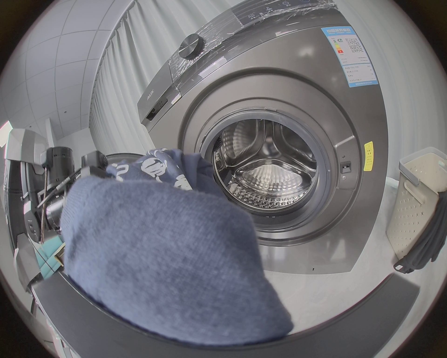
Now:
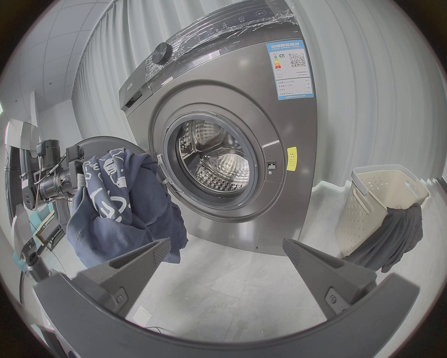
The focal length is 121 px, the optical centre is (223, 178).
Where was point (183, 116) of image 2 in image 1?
[227, 118]
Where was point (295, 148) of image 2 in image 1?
[371, 143]
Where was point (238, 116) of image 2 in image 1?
[304, 110]
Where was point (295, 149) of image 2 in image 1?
[371, 144]
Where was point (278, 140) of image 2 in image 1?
[353, 136]
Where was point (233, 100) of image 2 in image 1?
[296, 90]
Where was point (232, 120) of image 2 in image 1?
[296, 115]
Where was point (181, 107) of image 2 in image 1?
[223, 107]
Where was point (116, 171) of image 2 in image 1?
moved
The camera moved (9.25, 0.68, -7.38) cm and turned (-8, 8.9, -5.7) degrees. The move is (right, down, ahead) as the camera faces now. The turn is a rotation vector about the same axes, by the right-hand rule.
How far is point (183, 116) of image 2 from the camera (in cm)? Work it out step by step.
Same point in image 1: (227, 118)
Lens distortion: too large to triangulate
Depth by eye ≈ 28.6 cm
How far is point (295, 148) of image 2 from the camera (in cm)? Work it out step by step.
Same point in image 1: (371, 143)
Lens distortion: too large to triangulate
Depth by eye ≈ 22.3 cm
